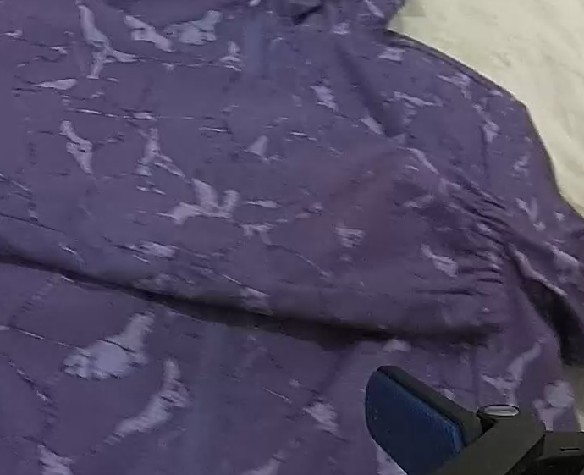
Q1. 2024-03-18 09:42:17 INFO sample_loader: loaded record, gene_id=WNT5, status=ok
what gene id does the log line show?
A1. the gene id in the log line is WNT5.

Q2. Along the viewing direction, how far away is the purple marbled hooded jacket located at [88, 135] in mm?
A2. approximately 273 mm

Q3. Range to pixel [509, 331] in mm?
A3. approximately 323 mm

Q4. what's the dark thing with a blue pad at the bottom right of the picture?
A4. it looks like part of the gripper, with a blue pad on its finger.

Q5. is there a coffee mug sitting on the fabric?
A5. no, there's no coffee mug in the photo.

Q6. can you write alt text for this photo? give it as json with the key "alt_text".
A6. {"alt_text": "a purple patterned garment with a gathered sleeve cuff lying on a pale surface, with a dark gripper at the lower right"}

